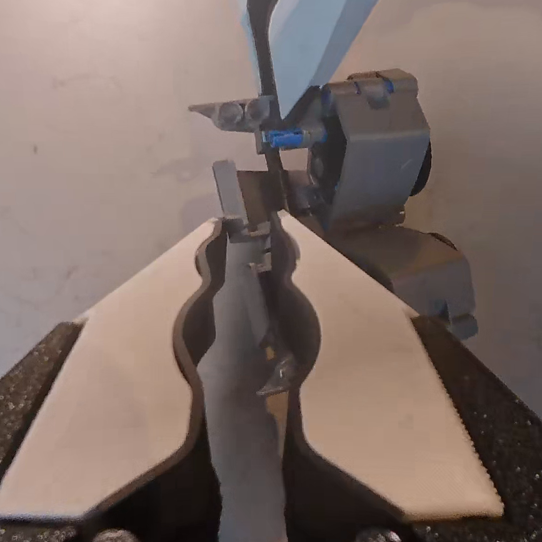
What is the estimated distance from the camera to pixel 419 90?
19.6 cm

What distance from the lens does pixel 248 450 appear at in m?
0.16

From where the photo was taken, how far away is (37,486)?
65mm

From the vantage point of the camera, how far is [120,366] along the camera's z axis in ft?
0.28

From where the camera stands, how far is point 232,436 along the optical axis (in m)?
0.16

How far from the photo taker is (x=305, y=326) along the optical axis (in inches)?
3.96

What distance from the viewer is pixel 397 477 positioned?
0.07 metres

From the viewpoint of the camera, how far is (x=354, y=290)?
0.345 ft
